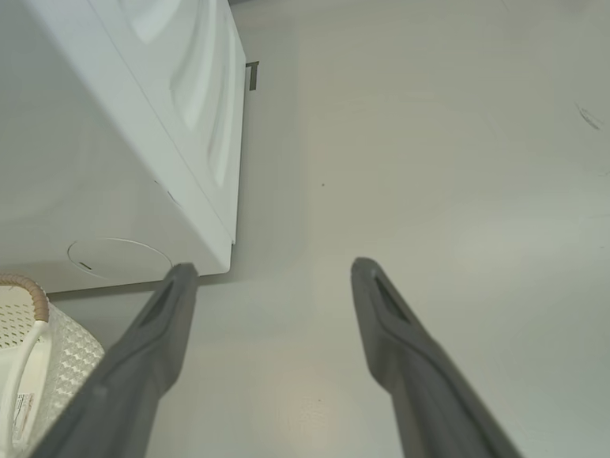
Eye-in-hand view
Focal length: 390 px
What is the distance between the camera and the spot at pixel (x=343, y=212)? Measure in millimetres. about 489mm
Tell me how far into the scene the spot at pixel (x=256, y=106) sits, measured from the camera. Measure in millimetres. about 611mm
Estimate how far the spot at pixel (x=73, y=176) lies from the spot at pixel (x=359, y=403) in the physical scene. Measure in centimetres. about 32.1cm
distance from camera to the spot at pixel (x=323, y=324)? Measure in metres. about 0.423m
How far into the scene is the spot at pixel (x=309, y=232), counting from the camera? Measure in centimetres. about 48.3cm
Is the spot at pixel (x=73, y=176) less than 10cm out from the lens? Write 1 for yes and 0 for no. 0
